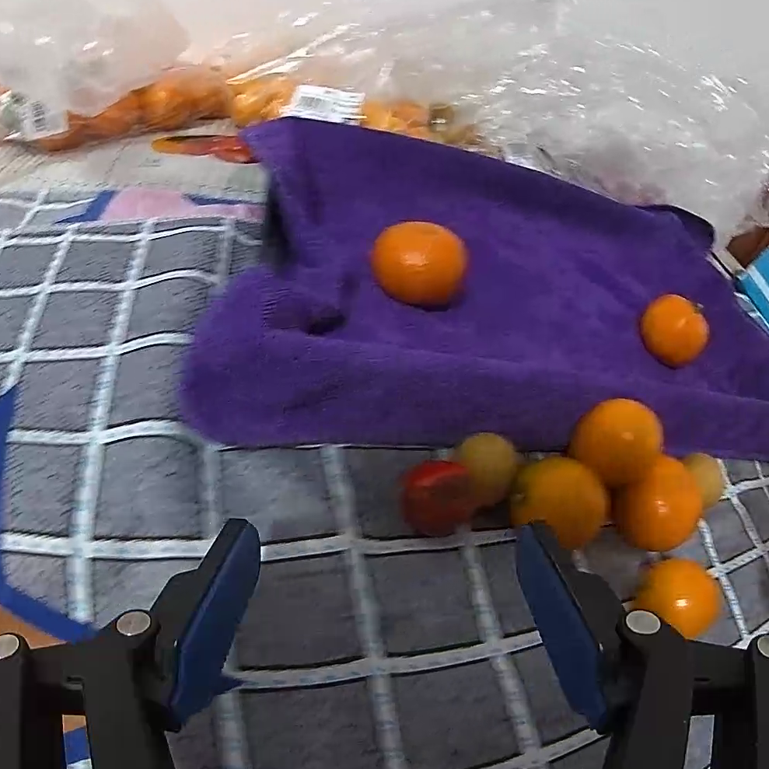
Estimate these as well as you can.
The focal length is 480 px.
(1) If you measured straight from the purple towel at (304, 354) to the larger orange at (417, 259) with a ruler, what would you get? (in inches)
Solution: 3.3in
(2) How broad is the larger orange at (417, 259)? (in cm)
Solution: 4.2cm
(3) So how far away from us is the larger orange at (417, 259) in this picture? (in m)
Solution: 0.195m
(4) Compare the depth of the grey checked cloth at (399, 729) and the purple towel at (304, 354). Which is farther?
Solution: The purple towel
